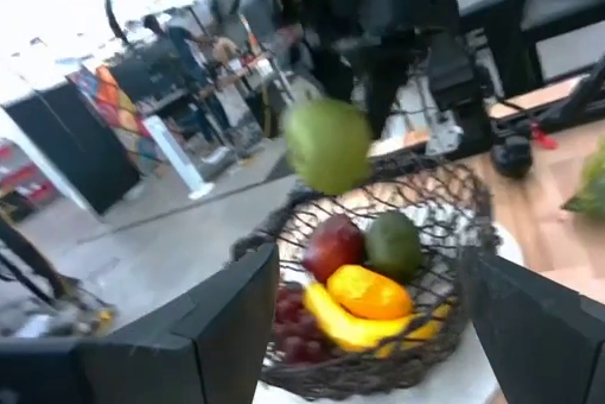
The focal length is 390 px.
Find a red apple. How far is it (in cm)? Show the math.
Pixel: (333, 244)
Endpoints: (302, 263), (361, 231)
Span in the image = sqrt((361 - 302)^2 + (263 - 231)^2) = 67 px
Real span ≈ 8.0 cm
Depth = focal length * real span / span in the image = 390 * 8.0 / 67 = 46.6 cm
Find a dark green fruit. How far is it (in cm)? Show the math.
Pixel: (395, 244)
Endpoints: (365, 230), (424, 259)
Span in the image = sqrt((424 - 365)^2 + (259 - 230)^2) = 66 px
Real span ≈ 7.3 cm
Depth = focal length * real span / span in the image = 390 * 7.3 / 66 = 43.1 cm
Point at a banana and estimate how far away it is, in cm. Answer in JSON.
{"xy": [345, 328], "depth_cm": 36.1}
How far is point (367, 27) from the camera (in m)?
0.258
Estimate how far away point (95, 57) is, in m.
4.523
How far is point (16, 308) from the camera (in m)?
3.156
